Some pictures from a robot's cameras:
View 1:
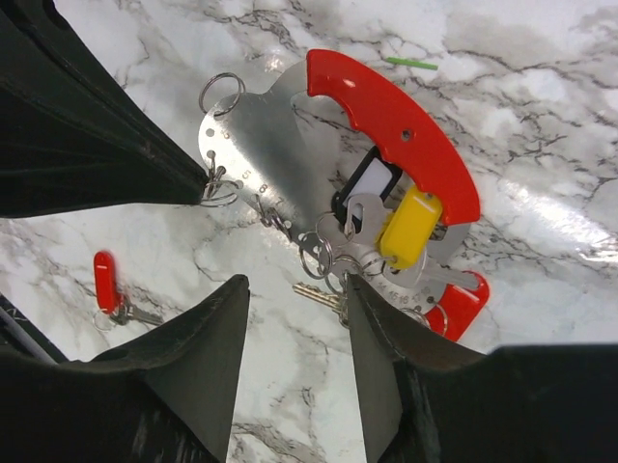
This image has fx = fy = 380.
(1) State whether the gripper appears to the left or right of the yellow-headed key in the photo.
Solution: left
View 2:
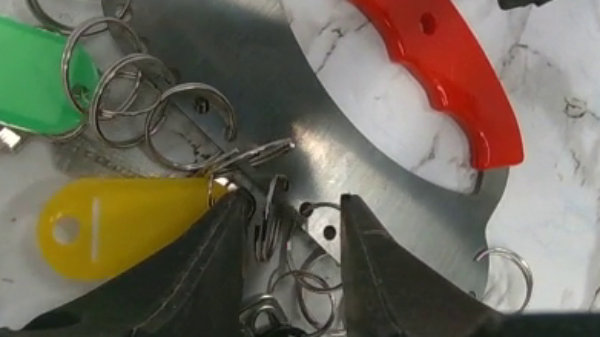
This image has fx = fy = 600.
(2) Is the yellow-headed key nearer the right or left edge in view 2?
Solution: left
